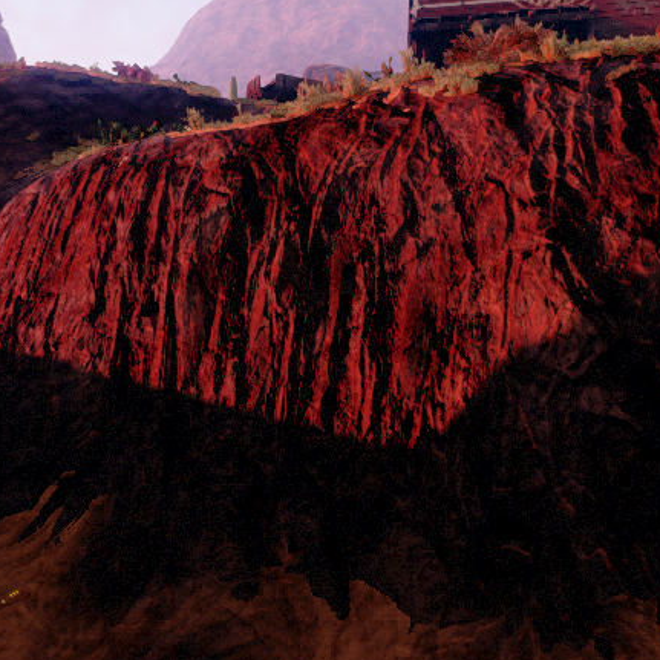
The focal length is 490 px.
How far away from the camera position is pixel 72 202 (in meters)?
7.15

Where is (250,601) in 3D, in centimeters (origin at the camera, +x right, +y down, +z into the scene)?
(-62, 211, 358)

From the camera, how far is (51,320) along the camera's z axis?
6.31 meters

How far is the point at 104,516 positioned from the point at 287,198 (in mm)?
3814

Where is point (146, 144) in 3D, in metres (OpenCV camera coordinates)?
(-2.52, -2.49, 7.14)

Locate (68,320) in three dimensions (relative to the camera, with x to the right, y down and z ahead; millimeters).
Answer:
(-3242, -76, 6172)

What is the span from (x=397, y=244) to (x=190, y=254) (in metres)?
2.36

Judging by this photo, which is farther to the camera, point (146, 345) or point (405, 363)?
point (146, 345)

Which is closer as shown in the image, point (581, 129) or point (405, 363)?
point (405, 363)

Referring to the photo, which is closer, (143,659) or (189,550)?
(143,659)

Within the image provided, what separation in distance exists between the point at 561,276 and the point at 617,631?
2.84 metres

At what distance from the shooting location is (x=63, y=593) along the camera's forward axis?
376 centimetres

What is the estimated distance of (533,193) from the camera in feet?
15.9

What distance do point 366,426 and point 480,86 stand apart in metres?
4.40

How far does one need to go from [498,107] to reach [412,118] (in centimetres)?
93

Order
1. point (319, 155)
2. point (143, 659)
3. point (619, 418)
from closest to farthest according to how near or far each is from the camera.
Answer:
1. point (143, 659)
2. point (619, 418)
3. point (319, 155)

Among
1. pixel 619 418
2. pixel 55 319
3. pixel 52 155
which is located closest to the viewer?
pixel 619 418

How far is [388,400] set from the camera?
15.0 ft

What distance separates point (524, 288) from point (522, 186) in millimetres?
1115

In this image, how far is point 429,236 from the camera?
4900mm

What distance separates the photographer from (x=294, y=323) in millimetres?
5154

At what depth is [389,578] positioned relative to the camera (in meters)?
3.61

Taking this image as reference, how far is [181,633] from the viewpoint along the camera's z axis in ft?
11.0
